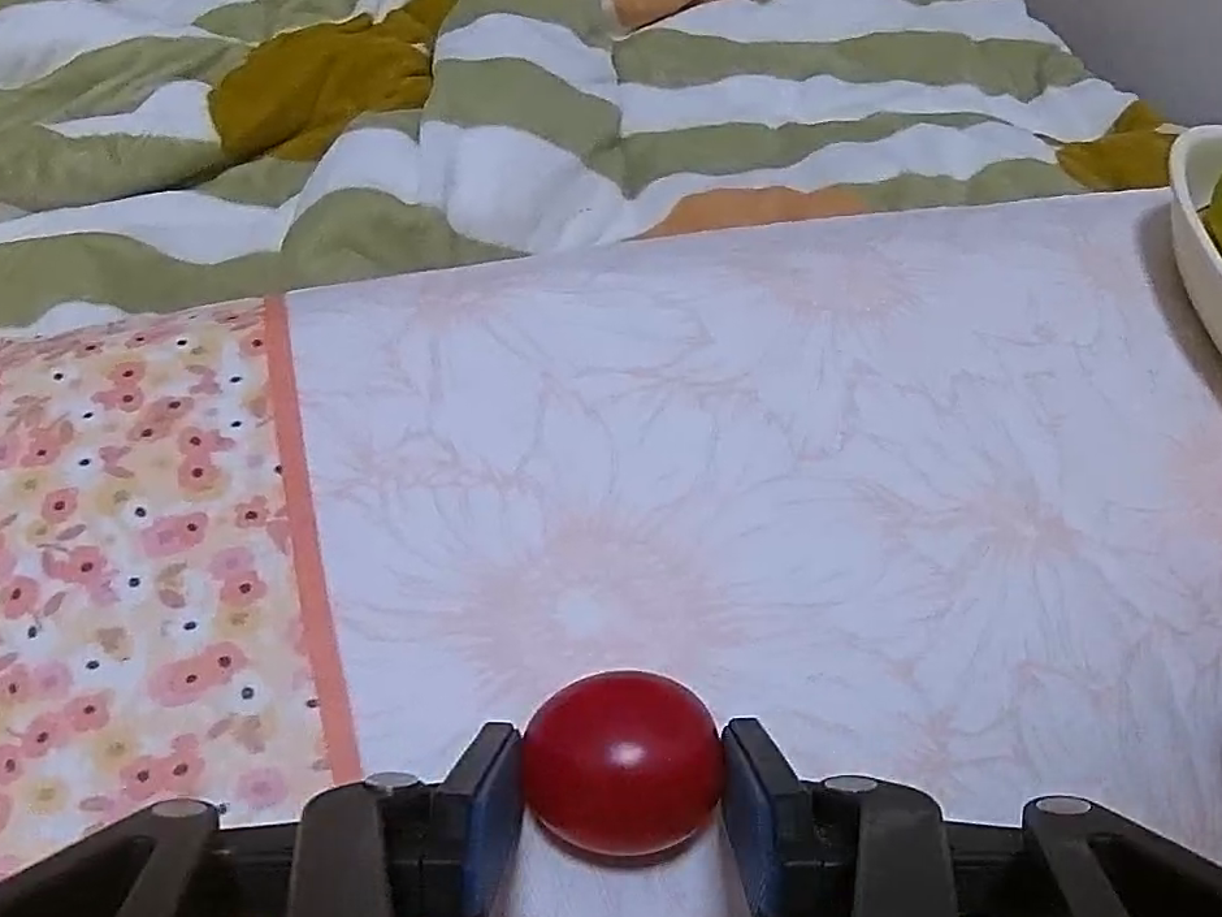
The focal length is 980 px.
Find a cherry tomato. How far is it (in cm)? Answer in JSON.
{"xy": [620, 764], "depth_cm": 14.5}
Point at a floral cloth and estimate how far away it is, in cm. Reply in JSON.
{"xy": [757, 425], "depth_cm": 22.5}
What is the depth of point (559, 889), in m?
0.160
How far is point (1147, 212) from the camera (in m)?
0.320
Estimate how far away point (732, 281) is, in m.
0.252
